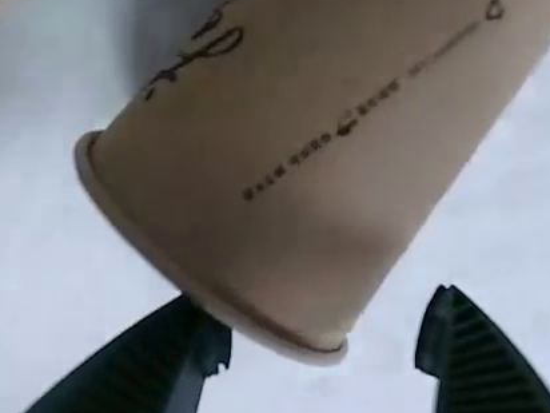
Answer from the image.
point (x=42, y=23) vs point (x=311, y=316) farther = point (x=42, y=23)
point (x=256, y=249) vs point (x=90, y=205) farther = point (x=90, y=205)
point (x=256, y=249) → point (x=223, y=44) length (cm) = 3.7
